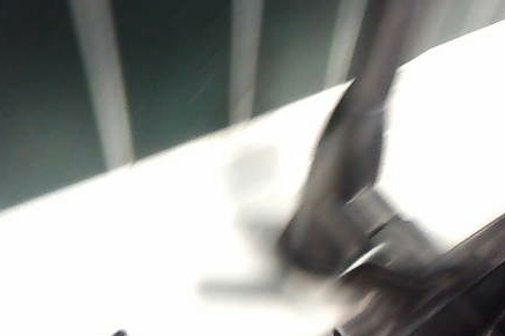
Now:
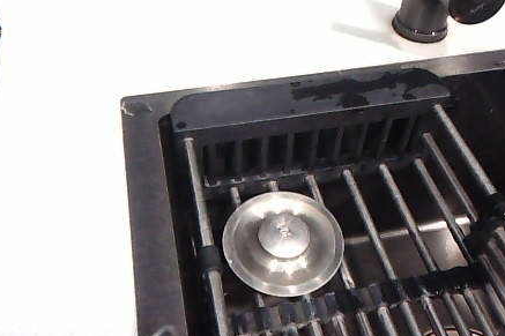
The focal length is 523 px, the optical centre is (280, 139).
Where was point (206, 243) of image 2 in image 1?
out of view
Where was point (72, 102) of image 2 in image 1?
out of view
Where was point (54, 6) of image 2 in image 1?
out of view
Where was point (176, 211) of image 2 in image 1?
out of view
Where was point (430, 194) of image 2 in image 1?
out of view
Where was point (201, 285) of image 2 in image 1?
out of view
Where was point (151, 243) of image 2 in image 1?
out of view
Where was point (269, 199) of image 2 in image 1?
out of view
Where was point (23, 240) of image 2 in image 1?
out of view
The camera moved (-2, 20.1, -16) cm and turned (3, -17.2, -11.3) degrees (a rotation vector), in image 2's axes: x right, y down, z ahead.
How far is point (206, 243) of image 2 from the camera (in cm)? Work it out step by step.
Same point in image 1: out of view, so can't triangulate
Depth by eye ≈ 30.8 cm
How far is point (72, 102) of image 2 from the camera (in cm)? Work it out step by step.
Same point in image 1: out of view, so can't triangulate
Depth by eye ≈ 38.0 cm
